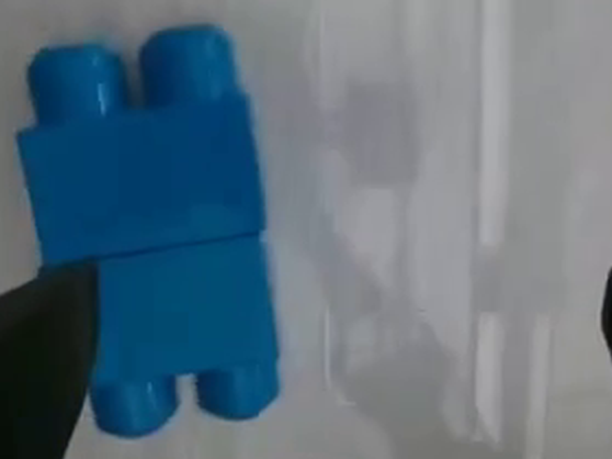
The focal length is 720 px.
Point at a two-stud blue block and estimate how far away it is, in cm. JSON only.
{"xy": [141, 172], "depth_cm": 19.9}
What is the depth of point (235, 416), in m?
0.218
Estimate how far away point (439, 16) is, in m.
0.229
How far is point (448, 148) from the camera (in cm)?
23.6
